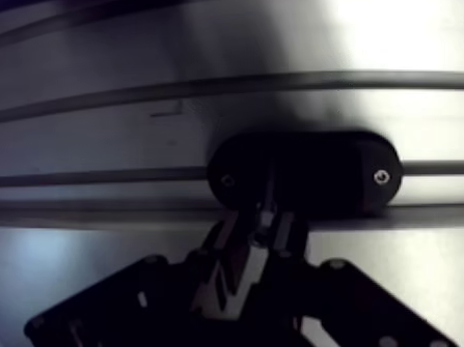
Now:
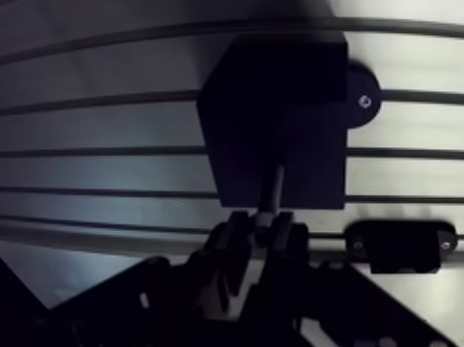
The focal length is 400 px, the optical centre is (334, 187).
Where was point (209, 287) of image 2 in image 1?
on the gripper
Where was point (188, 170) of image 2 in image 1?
[13, 70]
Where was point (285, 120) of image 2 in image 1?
out of view
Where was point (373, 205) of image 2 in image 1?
[241, 99]
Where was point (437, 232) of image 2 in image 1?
[359, 145]
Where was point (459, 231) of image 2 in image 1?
[403, 154]
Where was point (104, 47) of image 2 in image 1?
out of view
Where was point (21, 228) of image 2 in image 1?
out of view
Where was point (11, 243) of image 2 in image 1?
out of view
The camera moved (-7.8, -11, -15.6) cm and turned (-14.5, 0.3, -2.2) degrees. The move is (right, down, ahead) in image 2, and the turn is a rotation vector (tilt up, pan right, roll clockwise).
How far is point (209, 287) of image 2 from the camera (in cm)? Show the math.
In image 1: it moves with the camera, so can't triangulate
Estimated depth ~ 12.0 cm
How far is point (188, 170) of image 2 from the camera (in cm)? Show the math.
In image 1: (13, 70)
Lens distortion: too large to triangulate
Estimated depth ~ 30.9 cm
